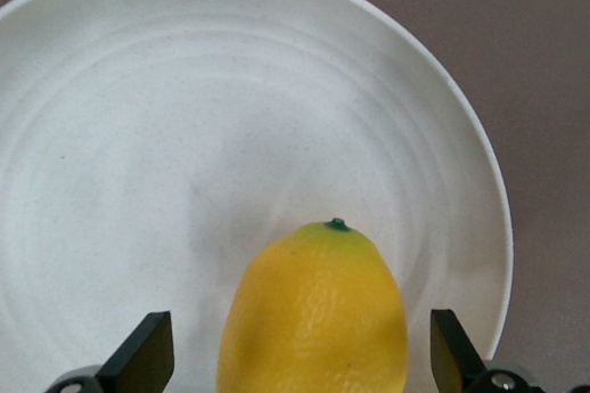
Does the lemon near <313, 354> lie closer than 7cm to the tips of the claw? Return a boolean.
true
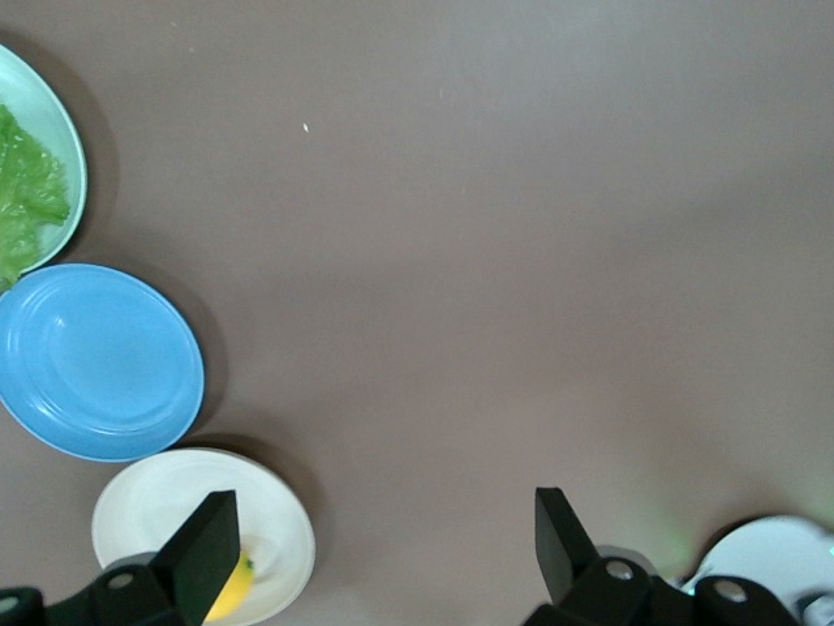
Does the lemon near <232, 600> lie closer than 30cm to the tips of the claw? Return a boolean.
false
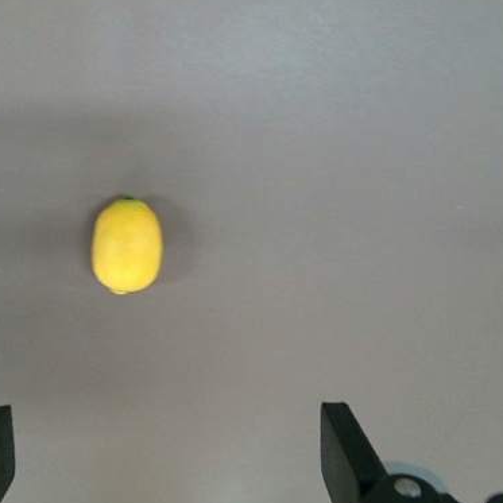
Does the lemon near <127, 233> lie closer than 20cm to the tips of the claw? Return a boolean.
false
